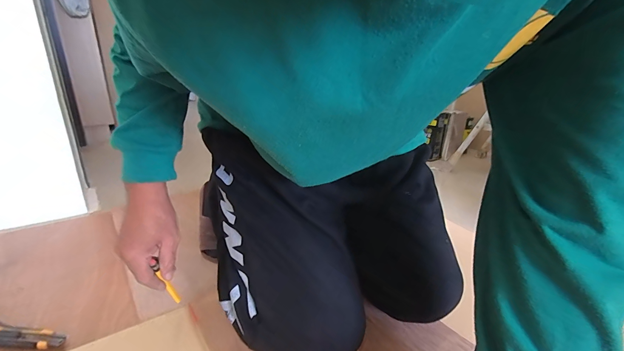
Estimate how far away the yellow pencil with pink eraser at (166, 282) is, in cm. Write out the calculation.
Opposite edges: (151, 257), (177, 303)
Real size ≈ 7.9 cm
Apparent size = √((177 - 151)² + (303 - 257)²) = 53 px
Focal length ≈ 290 px
Depth = focal length × real size / apparent size = 290 × 7.9 / 53 = 43.2 cm
